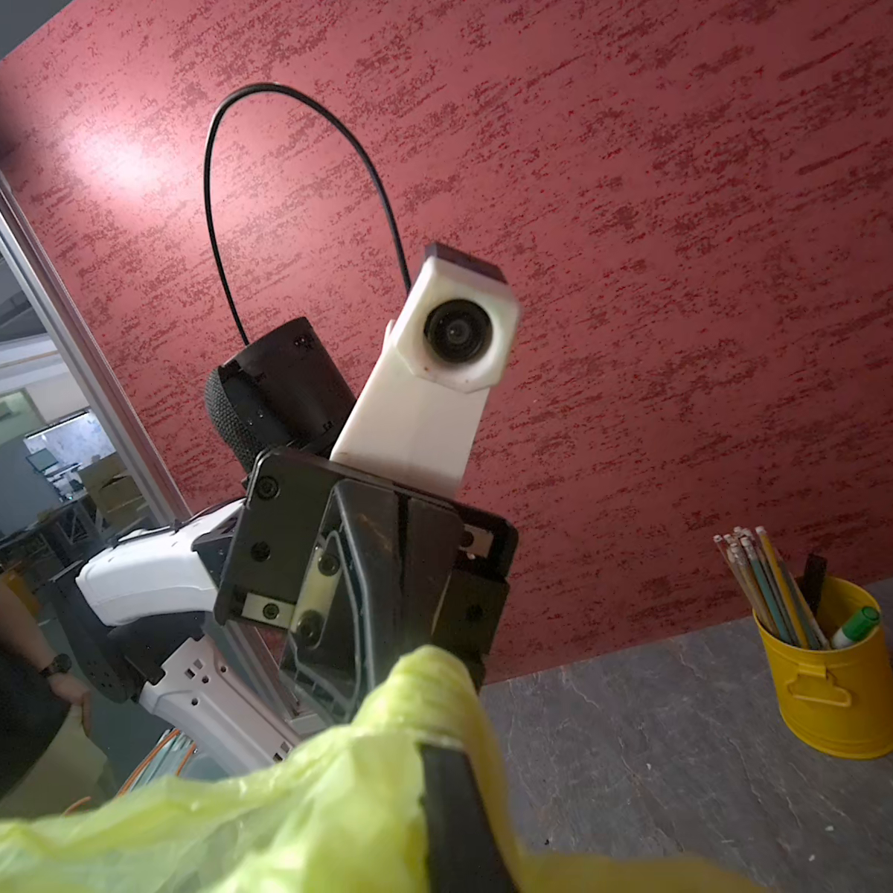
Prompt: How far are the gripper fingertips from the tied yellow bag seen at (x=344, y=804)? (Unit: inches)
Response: 1.0

